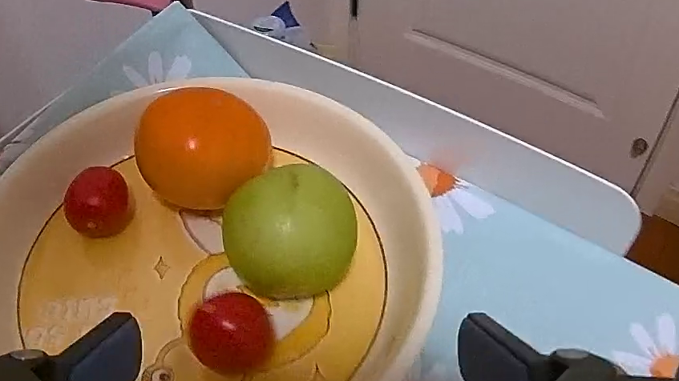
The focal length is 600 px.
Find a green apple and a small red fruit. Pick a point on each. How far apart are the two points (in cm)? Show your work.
Green apple: at (288, 225), depth ≈ 21.4 cm
Small red fruit: at (97, 199), depth ≈ 25.4 cm
Difference across the image ≈ 8.5 cm
Depth difference = 25.4 - 21.4 = 4.0 cm
Distance = √(difference across the image² + depth difference²) = √(8.5² + 4.0²) = 9.4 cm
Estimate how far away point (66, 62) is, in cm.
83.8
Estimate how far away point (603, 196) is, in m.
0.240
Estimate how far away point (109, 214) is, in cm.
25.6
